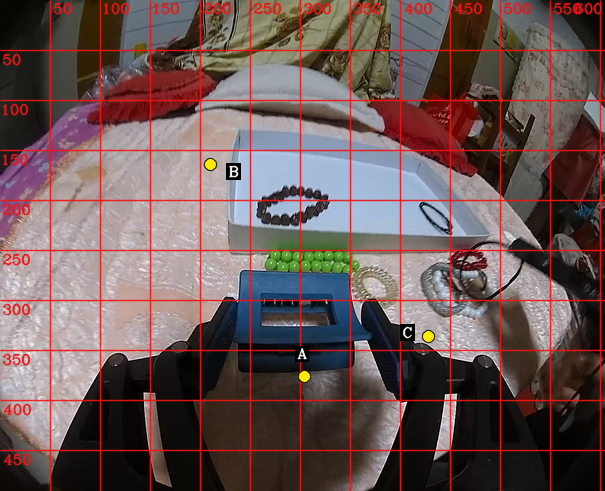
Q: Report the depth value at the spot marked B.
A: Somewhere near 274 millimetres.
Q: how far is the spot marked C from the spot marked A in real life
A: 109 millimetres or so.
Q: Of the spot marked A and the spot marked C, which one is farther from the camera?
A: The spot marked C, I'd say.
